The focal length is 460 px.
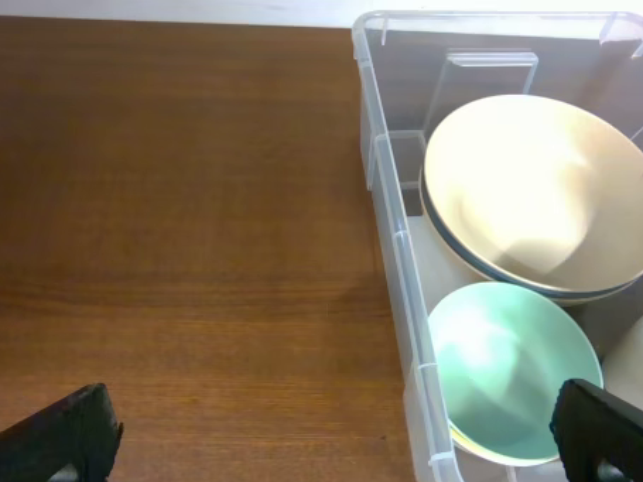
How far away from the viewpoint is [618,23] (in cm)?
40.4

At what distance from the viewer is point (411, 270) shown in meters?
0.261

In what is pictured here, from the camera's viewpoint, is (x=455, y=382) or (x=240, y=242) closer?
(x=455, y=382)

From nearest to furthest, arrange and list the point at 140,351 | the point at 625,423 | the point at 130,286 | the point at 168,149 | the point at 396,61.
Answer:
the point at 625,423, the point at 140,351, the point at 130,286, the point at 396,61, the point at 168,149

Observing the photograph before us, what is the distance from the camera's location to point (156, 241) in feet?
1.401

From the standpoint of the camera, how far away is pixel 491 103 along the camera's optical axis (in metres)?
0.420

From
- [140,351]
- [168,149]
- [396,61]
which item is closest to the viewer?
[140,351]

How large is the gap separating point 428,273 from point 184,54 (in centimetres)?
41.0

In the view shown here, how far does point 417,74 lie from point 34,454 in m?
0.448

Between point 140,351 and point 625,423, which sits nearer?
point 625,423

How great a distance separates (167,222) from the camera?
438 mm

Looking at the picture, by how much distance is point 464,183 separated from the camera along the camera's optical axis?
0.427m

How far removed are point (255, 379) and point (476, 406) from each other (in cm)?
16.8

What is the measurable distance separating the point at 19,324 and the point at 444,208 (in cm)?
36.5

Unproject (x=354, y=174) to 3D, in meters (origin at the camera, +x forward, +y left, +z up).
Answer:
(0.477, -0.034, 0.069)

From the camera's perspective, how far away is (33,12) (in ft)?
1.998

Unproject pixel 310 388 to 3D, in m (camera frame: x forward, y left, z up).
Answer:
(0.355, 0.008, -0.114)

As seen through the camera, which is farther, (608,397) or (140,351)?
(140,351)

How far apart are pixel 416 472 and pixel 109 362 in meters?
0.247

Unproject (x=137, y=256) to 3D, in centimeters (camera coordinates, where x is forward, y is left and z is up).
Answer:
(41.7, 16.4, -1.4)

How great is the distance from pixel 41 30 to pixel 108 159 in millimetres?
259

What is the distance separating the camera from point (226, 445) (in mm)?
332

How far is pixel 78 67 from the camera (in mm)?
560
